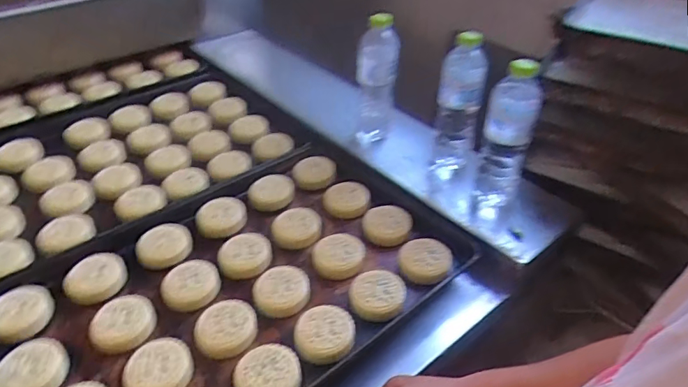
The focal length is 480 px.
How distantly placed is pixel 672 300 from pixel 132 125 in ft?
3.187

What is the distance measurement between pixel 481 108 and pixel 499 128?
5.73 inches

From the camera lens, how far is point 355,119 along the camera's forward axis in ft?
3.242

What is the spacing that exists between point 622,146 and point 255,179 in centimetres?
62.5

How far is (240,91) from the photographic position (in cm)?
108.2

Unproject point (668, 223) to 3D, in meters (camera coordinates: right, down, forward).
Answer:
(0.544, 0.050, 0.806)

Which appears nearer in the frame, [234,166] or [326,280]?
[326,280]

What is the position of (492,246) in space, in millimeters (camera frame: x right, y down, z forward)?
(223, 80, 720)

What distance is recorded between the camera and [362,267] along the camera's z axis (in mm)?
717

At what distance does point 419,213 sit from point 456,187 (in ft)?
0.331

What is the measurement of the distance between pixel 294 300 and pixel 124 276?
0.250 meters

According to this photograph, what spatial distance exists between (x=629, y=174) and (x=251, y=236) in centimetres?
62.7

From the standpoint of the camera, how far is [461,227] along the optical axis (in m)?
0.768

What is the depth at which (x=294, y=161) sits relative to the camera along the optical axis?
0.927m

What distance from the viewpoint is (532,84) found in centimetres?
68.8

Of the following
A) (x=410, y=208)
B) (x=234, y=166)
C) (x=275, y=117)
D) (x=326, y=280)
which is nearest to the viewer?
(x=326, y=280)

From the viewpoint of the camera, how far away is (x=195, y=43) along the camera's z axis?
1.381 meters

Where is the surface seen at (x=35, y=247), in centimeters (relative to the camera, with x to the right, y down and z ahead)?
(-45.7, 8.0, 72.0)

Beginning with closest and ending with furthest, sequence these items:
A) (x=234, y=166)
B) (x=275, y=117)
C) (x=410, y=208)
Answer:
(x=410, y=208), (x=234, y=166), (x=275, y=117)

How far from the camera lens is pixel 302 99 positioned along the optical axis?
139.9cm

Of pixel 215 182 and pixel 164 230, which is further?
pixel 215 182

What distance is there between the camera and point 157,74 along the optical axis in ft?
3.865

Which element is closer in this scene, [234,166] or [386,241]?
[386,241]
